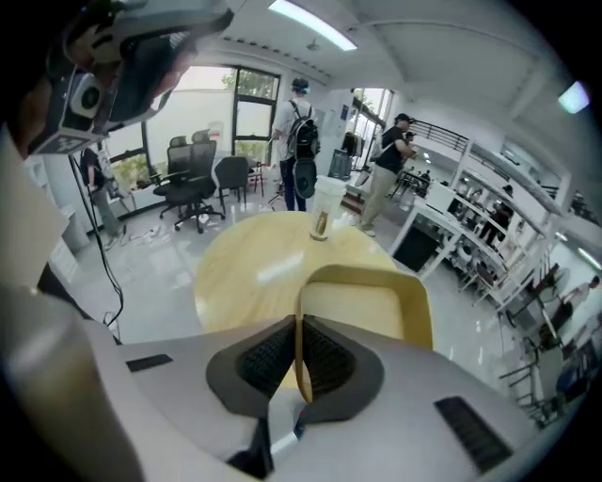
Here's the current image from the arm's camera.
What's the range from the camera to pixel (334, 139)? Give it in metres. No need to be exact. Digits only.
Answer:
3.4
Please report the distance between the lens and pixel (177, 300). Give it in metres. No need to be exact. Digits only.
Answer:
0.9
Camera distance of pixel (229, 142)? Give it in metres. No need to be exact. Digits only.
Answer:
2.4
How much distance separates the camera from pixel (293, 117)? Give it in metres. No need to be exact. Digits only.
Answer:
1.2
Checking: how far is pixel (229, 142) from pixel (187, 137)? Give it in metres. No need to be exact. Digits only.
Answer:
0.8
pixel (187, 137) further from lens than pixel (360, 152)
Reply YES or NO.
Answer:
NO.
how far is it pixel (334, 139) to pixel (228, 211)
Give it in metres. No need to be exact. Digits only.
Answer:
3.5
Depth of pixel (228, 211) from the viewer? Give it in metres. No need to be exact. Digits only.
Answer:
2.0
